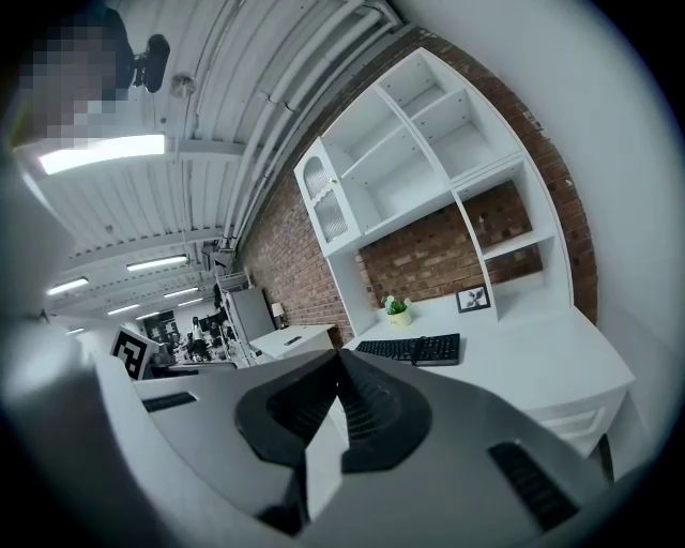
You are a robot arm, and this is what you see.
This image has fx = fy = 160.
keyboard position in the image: column 413, row 349
